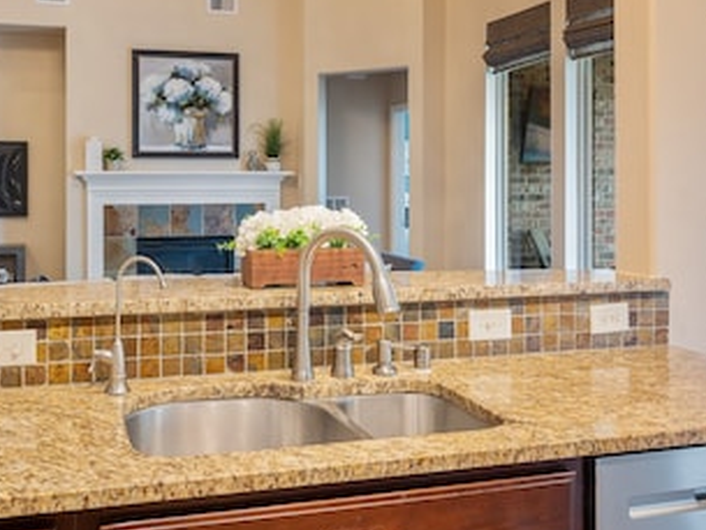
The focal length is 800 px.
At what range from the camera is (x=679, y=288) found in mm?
2530

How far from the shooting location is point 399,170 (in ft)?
26.0

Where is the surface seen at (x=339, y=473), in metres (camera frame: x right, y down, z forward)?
(-0.03, 0.36, 1.44)

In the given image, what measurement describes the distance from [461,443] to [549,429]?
0.69ft

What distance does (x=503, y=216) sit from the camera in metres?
6.03

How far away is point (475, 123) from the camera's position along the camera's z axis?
6113 millimetres

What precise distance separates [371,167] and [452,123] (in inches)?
66.8

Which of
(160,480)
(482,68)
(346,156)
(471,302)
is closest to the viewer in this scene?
(160,480)

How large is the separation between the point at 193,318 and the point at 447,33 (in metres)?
5.03

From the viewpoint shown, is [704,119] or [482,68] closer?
[704,119]

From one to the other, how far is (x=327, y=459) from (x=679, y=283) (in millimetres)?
1504

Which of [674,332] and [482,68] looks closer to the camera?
[674,332]

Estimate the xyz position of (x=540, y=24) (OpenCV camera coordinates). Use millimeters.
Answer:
(1183, -1545, 5162)

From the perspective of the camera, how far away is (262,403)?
6.40 ft

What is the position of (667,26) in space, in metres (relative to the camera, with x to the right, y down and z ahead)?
(0.92, -0.71, 2.44)

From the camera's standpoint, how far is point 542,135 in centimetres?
544

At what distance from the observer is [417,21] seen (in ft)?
21.0

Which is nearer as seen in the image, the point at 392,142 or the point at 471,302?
the point at 471,302

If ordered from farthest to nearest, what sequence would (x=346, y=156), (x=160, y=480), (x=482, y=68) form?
(x=346, y=156)
(x=482, y=68)
(x=160, y=480)

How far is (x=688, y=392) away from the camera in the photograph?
2.00 meters

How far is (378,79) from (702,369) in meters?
6.09

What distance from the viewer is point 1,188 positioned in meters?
6.51

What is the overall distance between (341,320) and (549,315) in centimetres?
64
